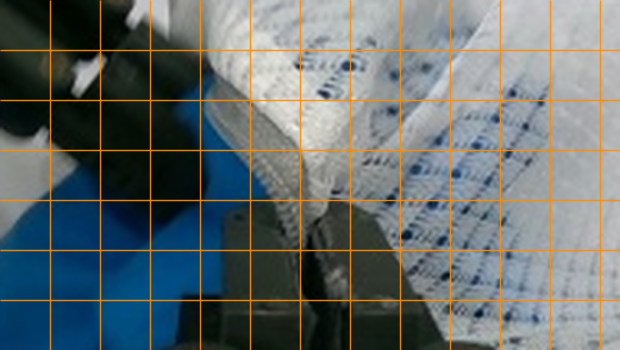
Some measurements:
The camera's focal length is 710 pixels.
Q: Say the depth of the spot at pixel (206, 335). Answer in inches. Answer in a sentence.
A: I'd say 3.2 in.
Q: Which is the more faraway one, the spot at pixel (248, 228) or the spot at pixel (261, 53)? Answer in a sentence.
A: The farther one is the spot at pixel (261, 53).
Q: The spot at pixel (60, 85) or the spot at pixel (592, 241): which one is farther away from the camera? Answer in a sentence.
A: The spot at pixel (592, 241) is farther.
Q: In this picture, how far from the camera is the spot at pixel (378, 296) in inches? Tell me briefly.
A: Close to 3.2 in.
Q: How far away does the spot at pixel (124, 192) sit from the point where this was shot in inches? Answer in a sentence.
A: It's 5.8 in away.
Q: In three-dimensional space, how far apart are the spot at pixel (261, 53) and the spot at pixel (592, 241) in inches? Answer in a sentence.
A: It comes to 5.0 in.
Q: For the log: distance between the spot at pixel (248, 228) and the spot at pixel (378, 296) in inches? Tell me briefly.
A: Roughly 1.0 in.
